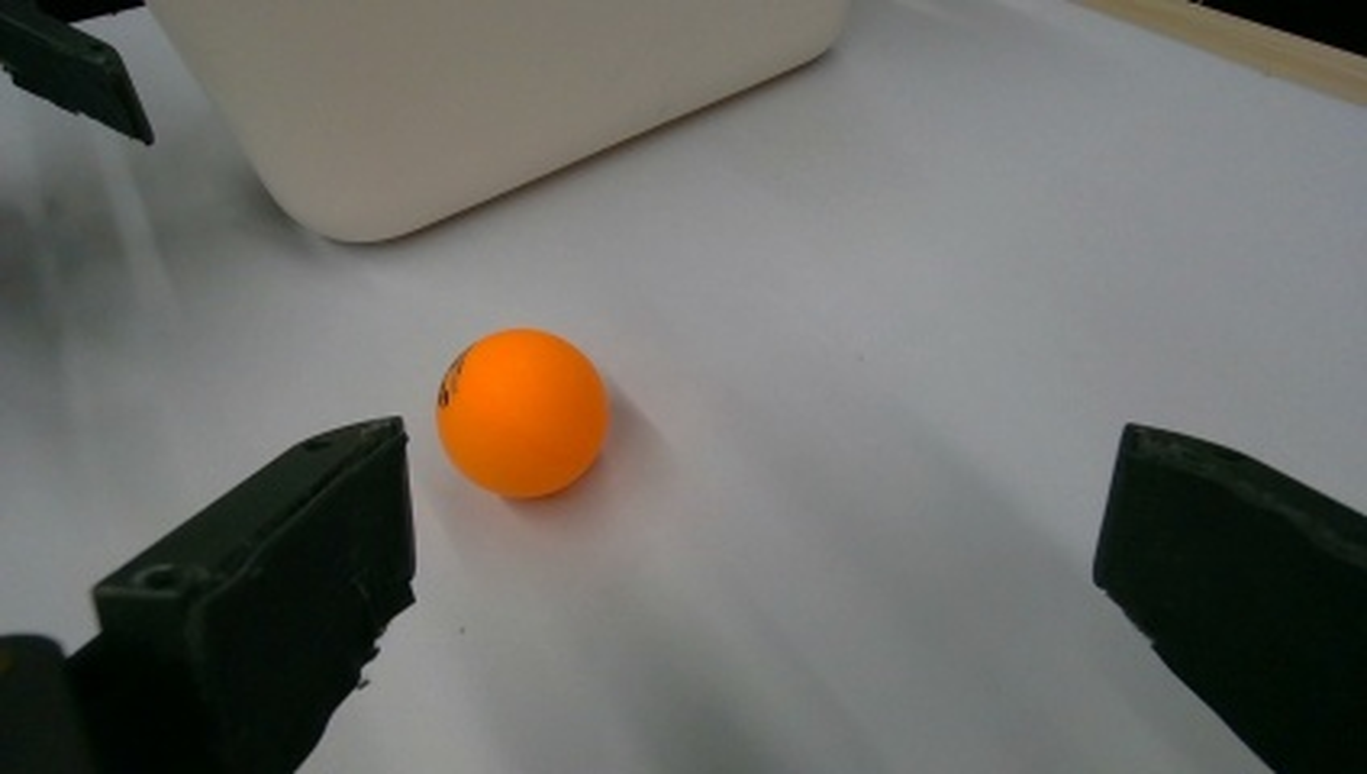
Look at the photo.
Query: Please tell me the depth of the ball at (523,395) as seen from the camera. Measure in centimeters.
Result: 15.4 centimeters, roughly.
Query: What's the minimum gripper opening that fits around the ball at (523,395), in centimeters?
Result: 3.8 centimeters or so.
